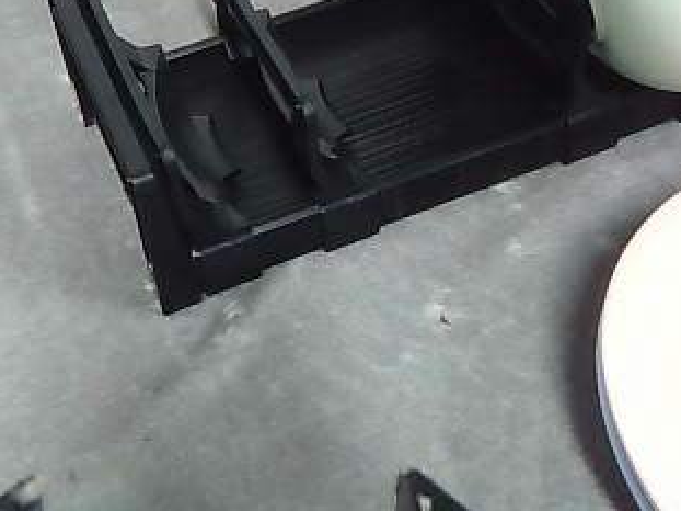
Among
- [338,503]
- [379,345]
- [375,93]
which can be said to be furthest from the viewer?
[375,93]

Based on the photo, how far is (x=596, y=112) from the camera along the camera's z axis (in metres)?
0.402

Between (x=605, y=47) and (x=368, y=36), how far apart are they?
0.380ft

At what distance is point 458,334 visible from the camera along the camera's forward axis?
0.371 meters

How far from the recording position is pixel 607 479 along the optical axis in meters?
0.341

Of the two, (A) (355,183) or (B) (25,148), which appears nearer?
(A) (355,183)

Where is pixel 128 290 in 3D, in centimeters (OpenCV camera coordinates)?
(-8.2, 1.4, 37.8)

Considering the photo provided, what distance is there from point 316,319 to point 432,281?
0.154ft

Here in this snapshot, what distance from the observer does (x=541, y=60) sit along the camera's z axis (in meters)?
0.406

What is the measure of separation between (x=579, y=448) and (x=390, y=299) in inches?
3.31

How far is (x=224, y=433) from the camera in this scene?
0.345 meters

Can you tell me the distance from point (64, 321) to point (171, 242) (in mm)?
61

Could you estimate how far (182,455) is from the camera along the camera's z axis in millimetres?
340

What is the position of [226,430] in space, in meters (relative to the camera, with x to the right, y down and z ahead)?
(-0.040, 0.062, 0.346)

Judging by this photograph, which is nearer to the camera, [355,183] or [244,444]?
[244,444]

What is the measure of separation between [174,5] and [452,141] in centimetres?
15.5

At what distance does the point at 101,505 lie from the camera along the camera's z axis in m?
0.329

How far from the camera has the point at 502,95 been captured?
425 mm

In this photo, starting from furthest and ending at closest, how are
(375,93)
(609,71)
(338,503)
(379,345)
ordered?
(375,93)
(609,71)
(379,345)
(338,503)

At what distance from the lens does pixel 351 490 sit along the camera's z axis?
33.5 centimetres

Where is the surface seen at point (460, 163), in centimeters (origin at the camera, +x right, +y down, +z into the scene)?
(4.6, -3.5, 39.2)

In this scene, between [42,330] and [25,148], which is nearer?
[42,330]

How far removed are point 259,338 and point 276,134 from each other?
9.2 cm
